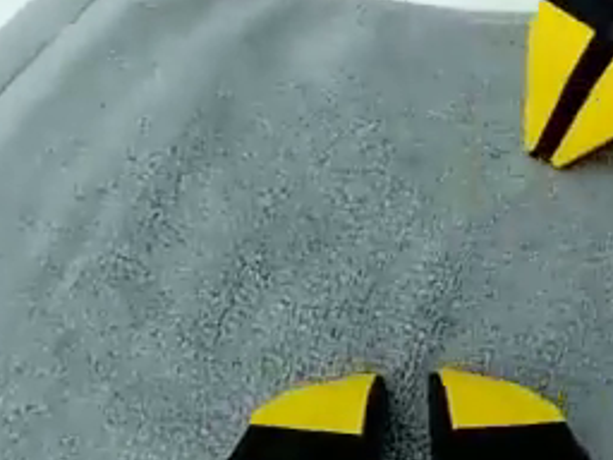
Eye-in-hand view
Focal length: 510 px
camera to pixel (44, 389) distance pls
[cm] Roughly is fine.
14 centimetres
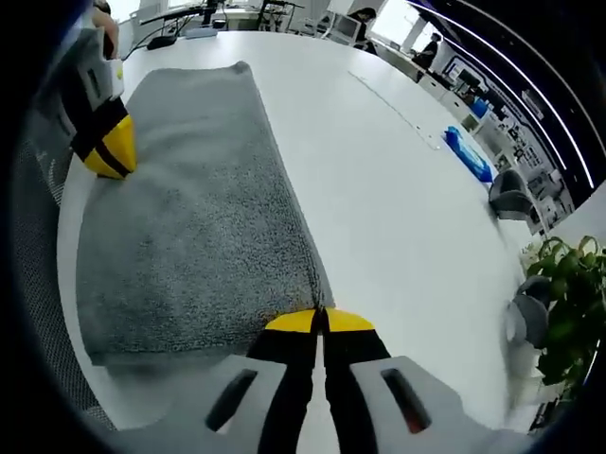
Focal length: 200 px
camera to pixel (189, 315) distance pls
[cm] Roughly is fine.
9 centimetres
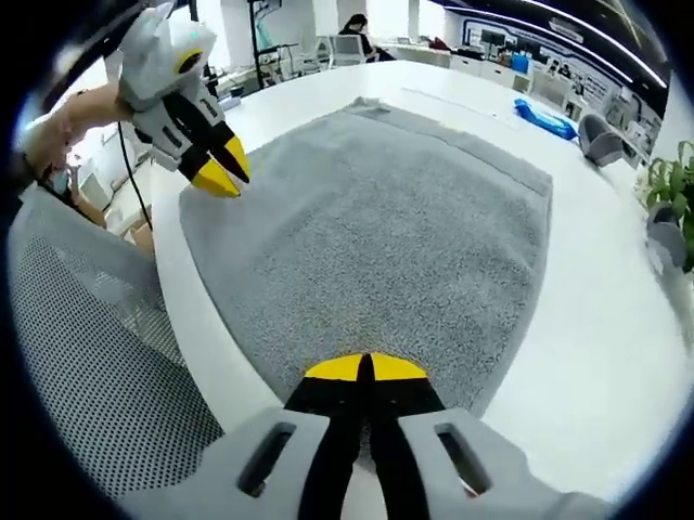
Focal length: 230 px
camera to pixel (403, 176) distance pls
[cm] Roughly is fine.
22 centimetres
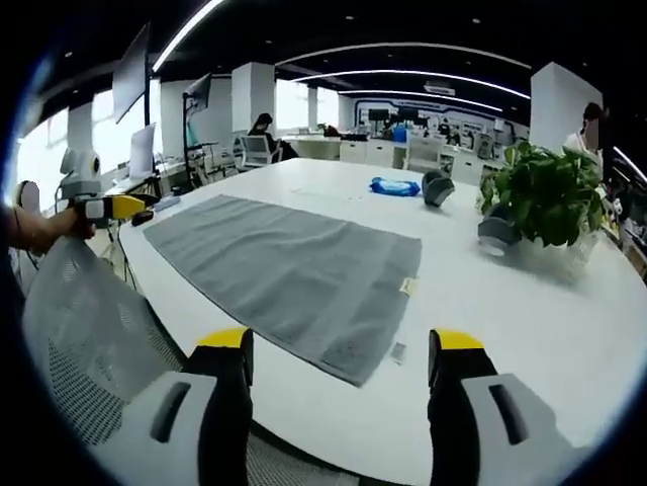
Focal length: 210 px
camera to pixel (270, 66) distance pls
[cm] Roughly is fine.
361 centimetres
